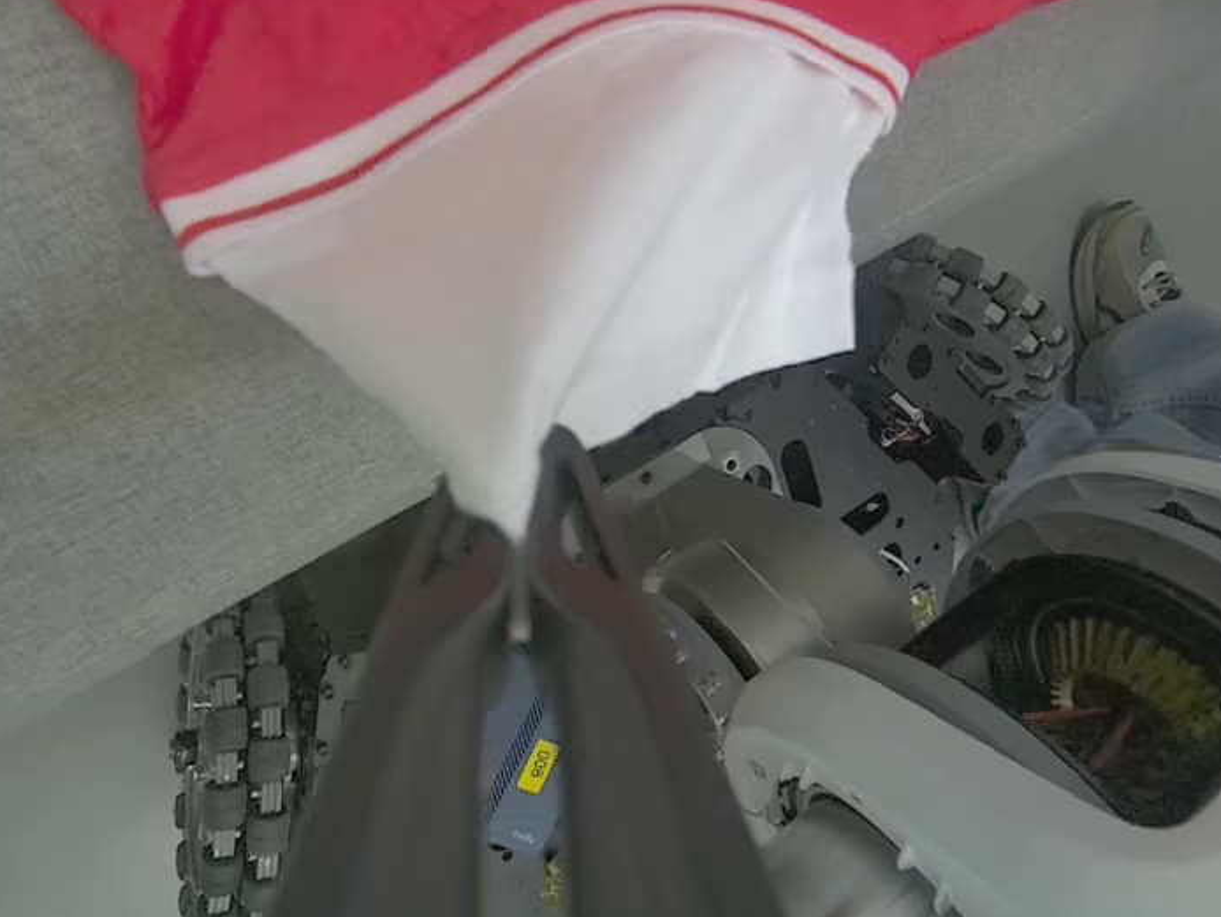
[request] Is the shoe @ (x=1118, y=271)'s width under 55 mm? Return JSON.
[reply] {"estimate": false}
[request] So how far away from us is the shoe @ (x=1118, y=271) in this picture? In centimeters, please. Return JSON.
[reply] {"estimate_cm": 84}
